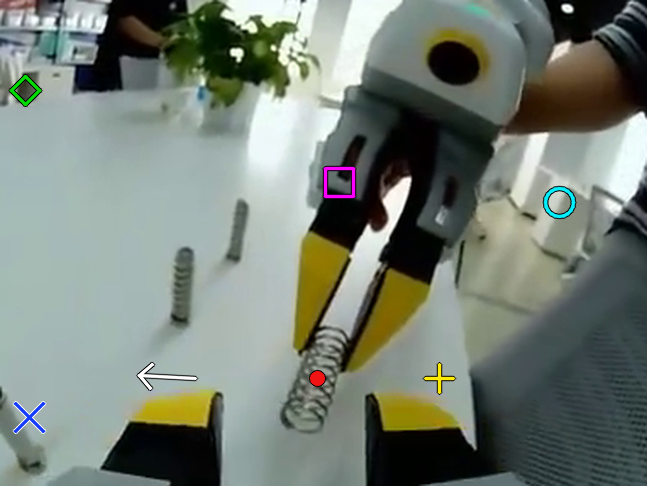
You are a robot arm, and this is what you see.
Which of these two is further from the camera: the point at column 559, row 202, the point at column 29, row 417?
The point at column 559, row 202.
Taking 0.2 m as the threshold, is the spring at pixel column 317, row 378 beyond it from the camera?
Nope.
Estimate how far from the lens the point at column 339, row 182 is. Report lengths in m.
0.157 m.
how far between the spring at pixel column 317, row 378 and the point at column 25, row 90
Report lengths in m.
3.061 m.
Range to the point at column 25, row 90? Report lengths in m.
1.838 m.
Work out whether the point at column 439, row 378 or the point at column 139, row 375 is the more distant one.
The point at column 439, row 378.
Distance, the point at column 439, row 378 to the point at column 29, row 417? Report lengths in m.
0.271 m.
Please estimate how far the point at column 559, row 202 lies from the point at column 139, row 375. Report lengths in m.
4.231 m.
